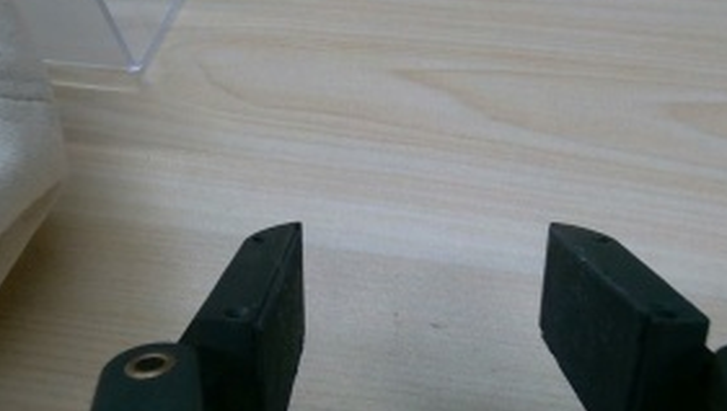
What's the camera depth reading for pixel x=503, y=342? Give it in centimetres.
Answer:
13.6
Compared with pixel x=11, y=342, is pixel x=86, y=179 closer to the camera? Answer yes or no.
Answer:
No.
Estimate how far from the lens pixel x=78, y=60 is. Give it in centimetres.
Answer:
19.4
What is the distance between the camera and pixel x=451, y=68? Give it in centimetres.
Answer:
19.0
